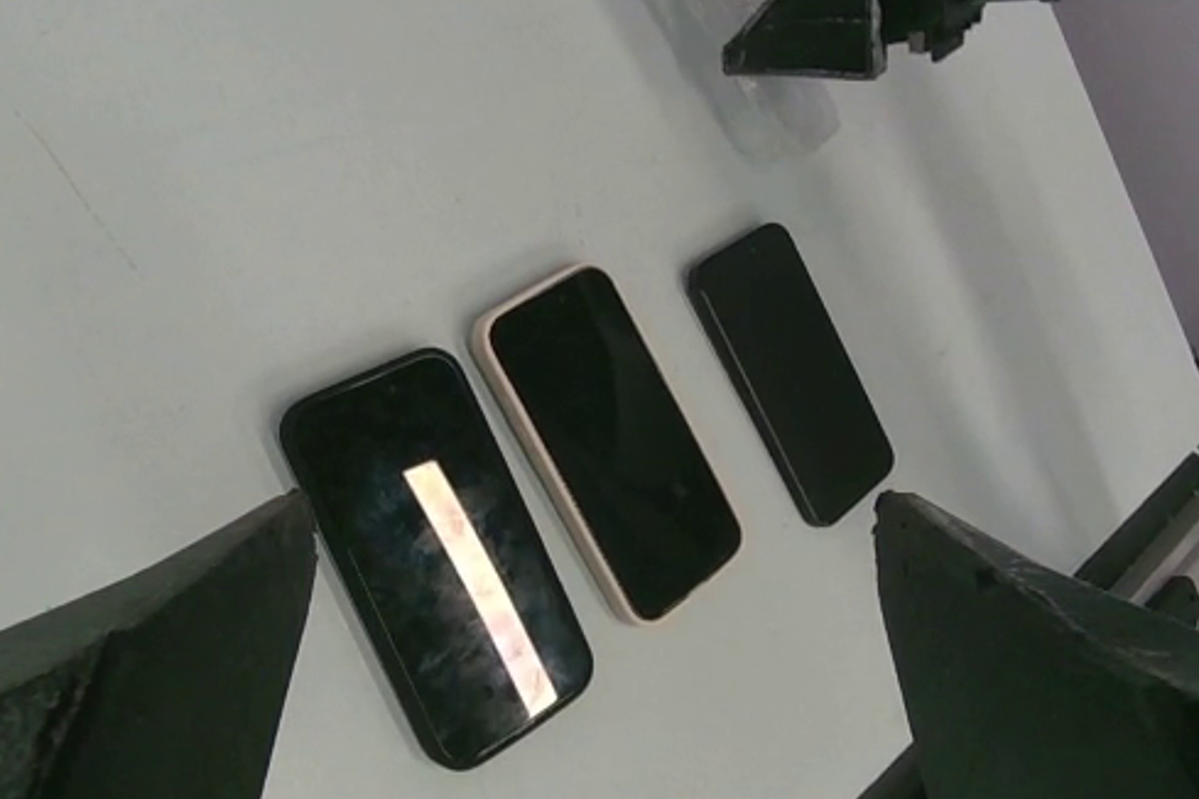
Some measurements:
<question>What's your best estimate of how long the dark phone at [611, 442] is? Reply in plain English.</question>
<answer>The span of the dark phone at [611, 442] along its longest direction is 14.5 cm.</answer>
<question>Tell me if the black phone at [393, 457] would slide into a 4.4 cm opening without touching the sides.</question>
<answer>No.</answer>
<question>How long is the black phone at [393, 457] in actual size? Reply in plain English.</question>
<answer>Physically, the black phone at [393, 457] is about 14.9 cm in length.</answer>
